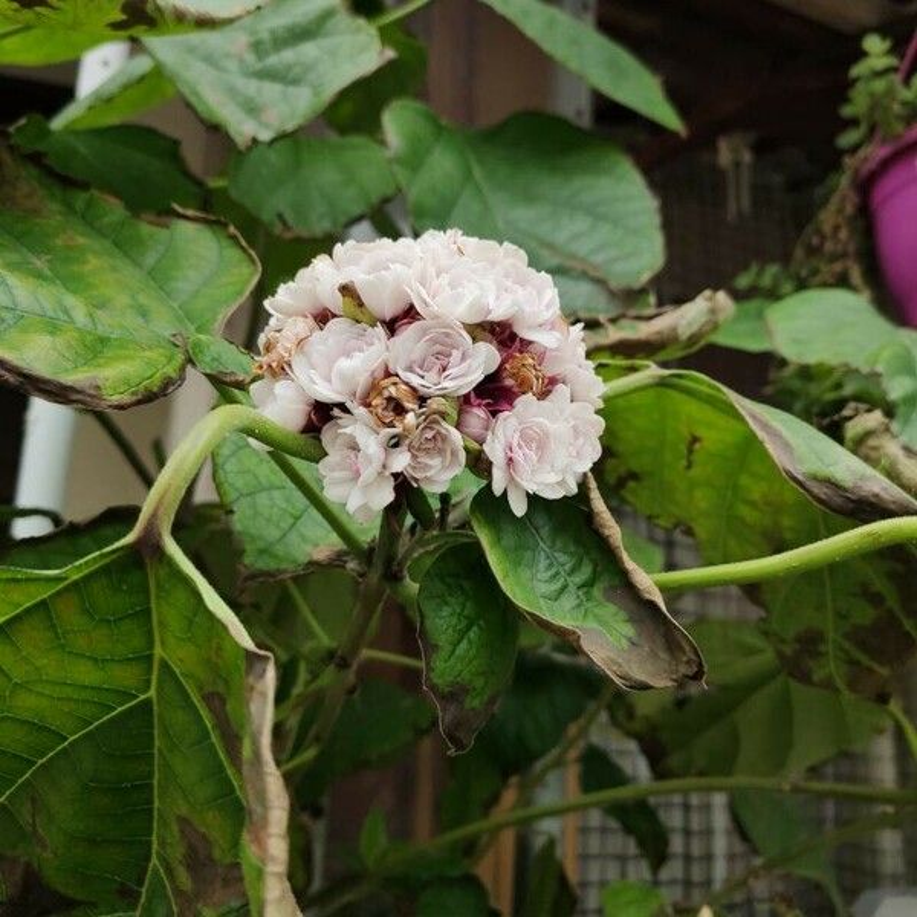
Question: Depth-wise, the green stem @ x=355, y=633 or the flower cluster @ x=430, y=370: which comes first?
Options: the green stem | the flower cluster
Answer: the flower cluster

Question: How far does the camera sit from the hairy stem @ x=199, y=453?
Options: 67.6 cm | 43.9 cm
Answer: 43.9 cm

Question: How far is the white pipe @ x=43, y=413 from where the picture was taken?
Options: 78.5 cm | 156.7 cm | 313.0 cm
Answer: 78.5 cm

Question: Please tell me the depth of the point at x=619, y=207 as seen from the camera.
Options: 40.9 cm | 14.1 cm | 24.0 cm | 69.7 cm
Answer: 69.7 cm

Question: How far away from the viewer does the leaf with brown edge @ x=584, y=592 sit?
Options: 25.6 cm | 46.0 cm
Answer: 46.0 cm

